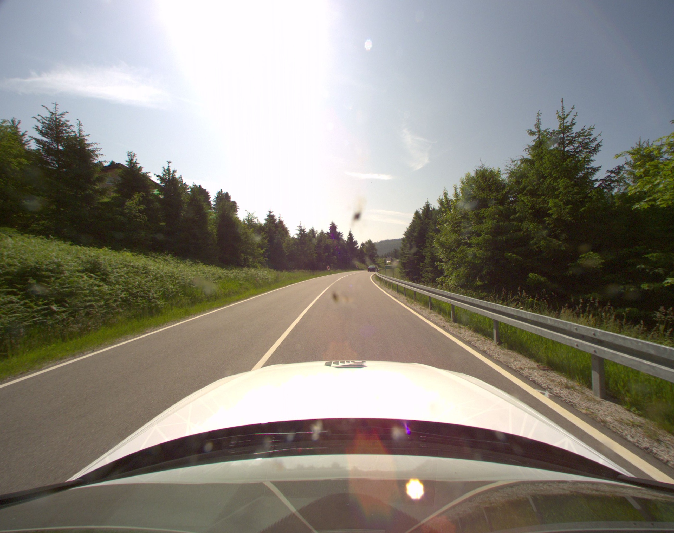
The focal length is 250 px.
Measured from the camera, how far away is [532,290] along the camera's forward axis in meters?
12.5

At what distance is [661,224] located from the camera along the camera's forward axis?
31.7 feet

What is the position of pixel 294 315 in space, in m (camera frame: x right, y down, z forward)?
(-1.46, 1.54, 7.78)

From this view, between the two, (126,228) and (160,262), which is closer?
(160,262)

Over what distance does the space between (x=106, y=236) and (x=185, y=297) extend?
9.76 meters

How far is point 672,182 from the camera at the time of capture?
6378 millimetres

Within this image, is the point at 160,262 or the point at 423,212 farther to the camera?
the point at 423,212

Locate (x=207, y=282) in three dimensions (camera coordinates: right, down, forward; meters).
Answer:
(-7.61, 0.99, 14.33)

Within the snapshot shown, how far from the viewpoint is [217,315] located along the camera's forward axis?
8.39m

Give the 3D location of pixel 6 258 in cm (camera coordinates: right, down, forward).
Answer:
(-923, -17, 694)

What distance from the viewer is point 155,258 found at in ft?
51.1

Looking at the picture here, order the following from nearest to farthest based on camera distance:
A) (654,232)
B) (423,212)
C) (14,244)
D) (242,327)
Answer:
1. (242,327)
2. (14,244)
3. (654,232)
4. (423,212)

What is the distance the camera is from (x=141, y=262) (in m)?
11.6

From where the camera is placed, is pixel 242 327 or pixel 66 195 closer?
pixel 242 327

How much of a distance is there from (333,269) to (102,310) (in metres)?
48.9

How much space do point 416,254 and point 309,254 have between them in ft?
64.3

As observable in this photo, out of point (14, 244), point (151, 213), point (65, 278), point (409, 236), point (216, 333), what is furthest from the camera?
point (409, 236)

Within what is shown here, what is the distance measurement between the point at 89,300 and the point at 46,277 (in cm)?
114

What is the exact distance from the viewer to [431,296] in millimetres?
9497

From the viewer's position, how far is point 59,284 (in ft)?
23.4

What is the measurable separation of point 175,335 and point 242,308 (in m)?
3.67

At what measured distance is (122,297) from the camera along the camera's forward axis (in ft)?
29.6

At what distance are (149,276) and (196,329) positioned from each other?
641 cm
